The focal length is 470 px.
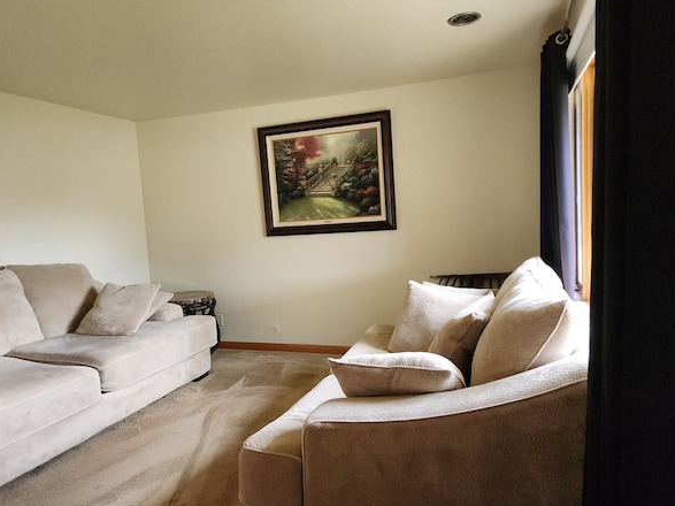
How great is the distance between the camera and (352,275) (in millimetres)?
3989

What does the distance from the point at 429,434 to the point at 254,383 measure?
7.91 feet

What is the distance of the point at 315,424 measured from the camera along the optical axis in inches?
52.0

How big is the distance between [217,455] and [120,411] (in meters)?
0.77

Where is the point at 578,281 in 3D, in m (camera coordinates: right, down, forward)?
(1.49, 0.17, 2.91)

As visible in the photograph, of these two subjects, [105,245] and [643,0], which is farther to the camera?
[105,245]

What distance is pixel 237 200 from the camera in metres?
4.24

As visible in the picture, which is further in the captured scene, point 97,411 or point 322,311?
point 322,311

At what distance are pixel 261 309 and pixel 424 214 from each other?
5.63 ft

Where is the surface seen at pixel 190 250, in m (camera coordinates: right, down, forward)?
(-1.41, -0.03, 4.46)

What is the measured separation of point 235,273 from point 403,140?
1.92 metres

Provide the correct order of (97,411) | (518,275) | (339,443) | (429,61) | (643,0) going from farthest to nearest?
1. (429,61)
2. (97,411)
3. (518,275)
4. (339,443)
5. (643,0)

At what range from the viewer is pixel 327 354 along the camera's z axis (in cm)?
409

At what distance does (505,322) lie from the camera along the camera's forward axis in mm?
1420

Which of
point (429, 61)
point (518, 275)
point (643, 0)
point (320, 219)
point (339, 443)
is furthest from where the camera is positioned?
point (320, 219)

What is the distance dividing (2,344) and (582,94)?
3.68m

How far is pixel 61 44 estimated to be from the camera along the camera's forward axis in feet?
8.16

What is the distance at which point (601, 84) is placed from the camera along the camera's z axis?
910 millimetres

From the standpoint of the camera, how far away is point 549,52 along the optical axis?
259cm

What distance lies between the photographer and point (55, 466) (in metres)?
2.33

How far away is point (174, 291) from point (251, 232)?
1032 millimetres

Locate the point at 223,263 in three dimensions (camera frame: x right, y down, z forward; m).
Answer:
(-1.07, 0.10, 4.37)

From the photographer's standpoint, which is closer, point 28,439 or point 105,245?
point 28,439
